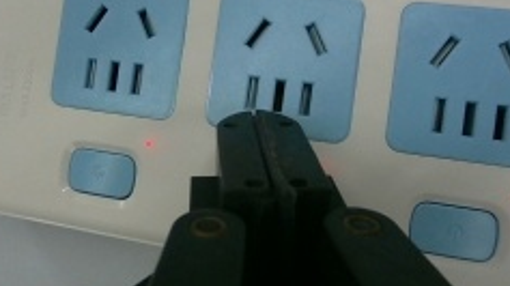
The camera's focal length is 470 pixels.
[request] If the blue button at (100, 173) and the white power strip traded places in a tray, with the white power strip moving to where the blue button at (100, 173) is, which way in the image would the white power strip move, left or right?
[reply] left
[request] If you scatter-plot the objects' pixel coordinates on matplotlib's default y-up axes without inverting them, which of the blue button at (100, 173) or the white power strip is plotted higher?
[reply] the blue button
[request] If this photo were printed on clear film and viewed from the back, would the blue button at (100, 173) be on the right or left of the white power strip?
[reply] right
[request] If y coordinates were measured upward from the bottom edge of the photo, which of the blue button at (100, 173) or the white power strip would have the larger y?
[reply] the white power strip
